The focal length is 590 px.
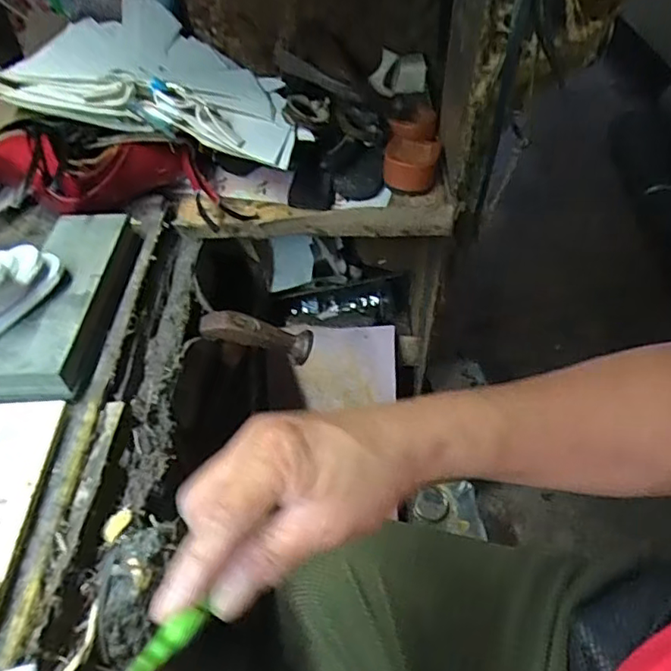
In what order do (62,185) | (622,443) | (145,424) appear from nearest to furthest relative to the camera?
(622,443), (145,424), (62,185)

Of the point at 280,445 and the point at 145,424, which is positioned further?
the point at 145,424

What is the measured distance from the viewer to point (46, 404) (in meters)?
0.411

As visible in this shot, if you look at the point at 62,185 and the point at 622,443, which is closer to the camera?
the point at 622,443

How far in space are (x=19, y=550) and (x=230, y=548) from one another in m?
0.159

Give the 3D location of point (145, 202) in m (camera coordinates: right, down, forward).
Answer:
(-0.183, -0.128, 0.575)

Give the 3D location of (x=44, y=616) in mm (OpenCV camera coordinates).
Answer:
(-161, 155, 332)

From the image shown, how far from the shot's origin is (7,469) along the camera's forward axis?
14.88 inches

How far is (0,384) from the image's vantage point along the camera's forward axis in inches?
16.24

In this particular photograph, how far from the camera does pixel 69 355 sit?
419 millimetres

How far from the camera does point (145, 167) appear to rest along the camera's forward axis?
567 millimetres

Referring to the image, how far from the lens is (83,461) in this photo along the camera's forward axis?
397 mm

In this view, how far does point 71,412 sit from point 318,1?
578 mm

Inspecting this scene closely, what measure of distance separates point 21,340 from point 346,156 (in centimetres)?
35.2

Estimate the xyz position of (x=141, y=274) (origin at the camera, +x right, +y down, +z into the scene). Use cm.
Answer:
(-16.9, -5.3, 51.9)

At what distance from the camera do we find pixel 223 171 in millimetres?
645

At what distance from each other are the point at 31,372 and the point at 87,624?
0.165 meters

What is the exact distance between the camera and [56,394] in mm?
419

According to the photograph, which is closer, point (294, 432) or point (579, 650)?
point (294, 432)

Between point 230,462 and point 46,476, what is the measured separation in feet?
0.513

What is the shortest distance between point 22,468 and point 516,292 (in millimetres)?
1264

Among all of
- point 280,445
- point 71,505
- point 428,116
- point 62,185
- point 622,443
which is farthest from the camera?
point 428,116

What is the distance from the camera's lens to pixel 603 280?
144.4 cm
